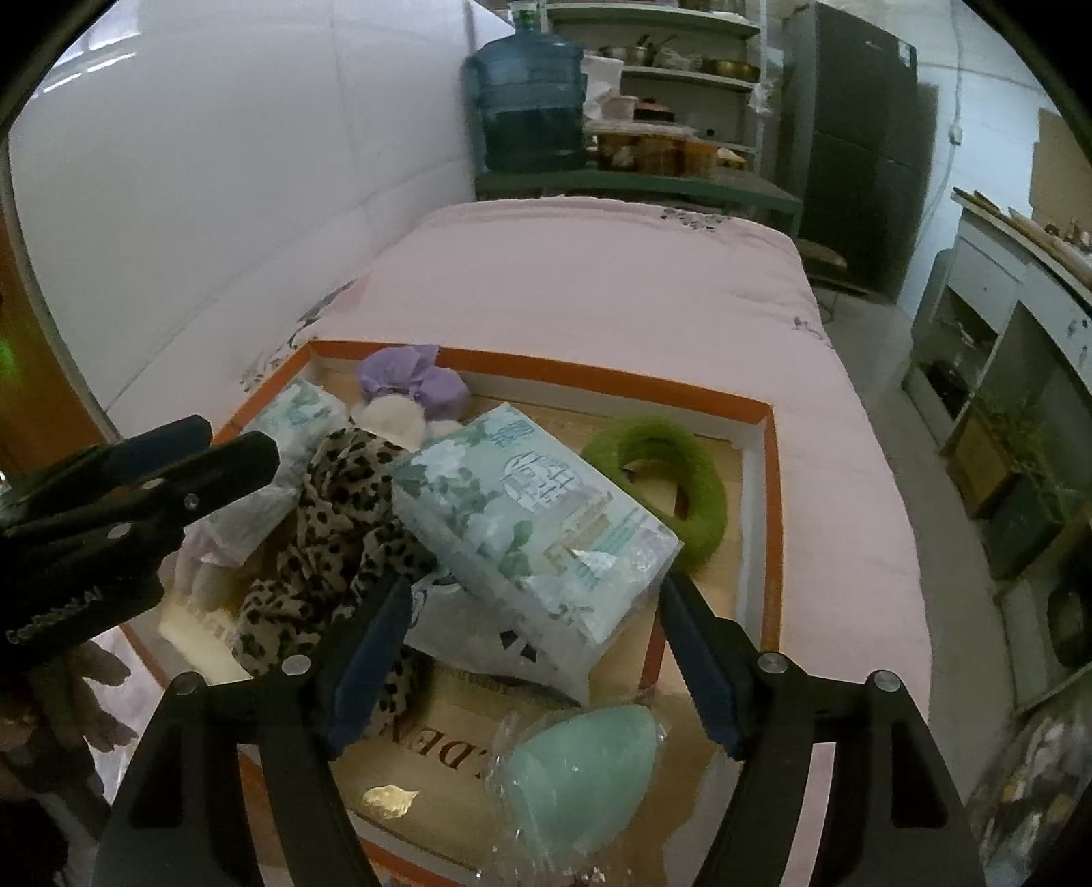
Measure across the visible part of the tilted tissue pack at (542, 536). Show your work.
Real size: about 7.2 cm
Edges: (443, 437), (623, 617)
Size in pixels = sqrt((623 - 443)^2 + (617 - 437)^2) = 255 px
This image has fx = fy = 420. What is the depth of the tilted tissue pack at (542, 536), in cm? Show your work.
Depth = focal length * real size / size in pixels = 420 * 7.2 / 255 = 11.9 cm
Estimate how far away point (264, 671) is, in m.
0.120
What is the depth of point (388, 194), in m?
0.533
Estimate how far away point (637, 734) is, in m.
0.100
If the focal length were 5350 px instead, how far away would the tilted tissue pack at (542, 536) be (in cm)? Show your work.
Depth = focal length * real size / size in pixels = 5350 * 7.2 / 255 = 151.1 cm
